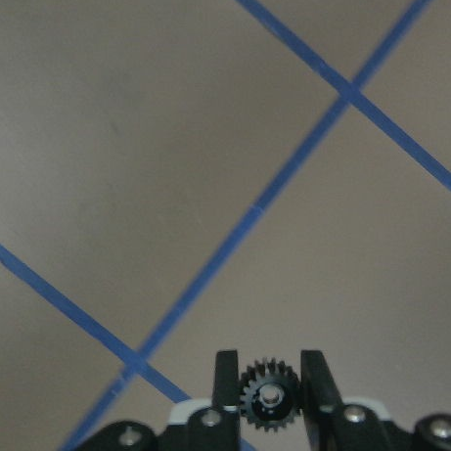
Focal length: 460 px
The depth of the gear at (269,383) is 14 cm.
